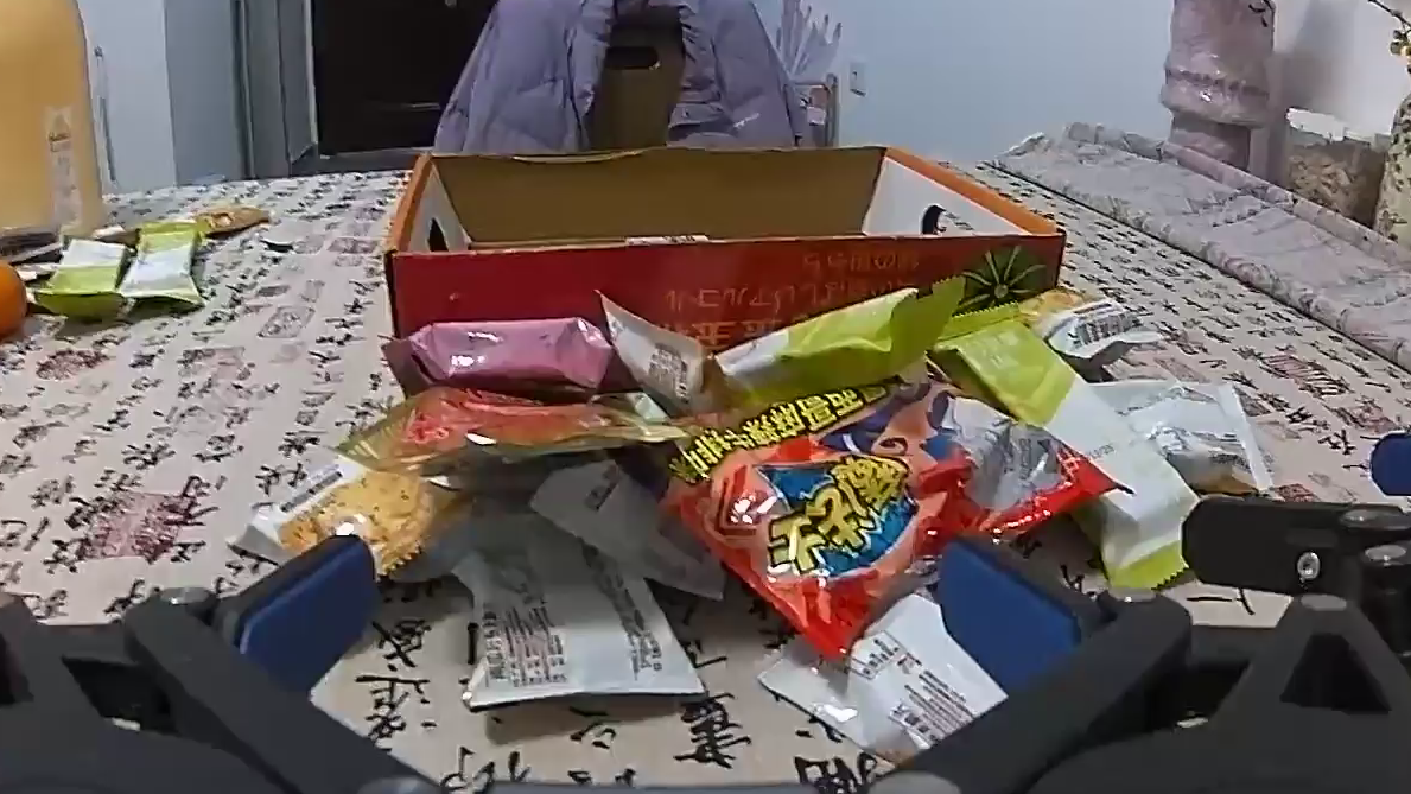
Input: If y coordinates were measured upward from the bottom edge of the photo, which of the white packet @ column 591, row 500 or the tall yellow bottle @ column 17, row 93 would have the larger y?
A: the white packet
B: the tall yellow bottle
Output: B
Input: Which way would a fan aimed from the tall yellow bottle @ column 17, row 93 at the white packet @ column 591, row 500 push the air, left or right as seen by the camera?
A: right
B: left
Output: A
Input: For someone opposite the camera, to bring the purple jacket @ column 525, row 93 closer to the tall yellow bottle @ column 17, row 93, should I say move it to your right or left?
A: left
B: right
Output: B
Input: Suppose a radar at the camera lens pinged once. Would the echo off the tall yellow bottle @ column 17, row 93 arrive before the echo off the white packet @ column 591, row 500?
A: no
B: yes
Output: A
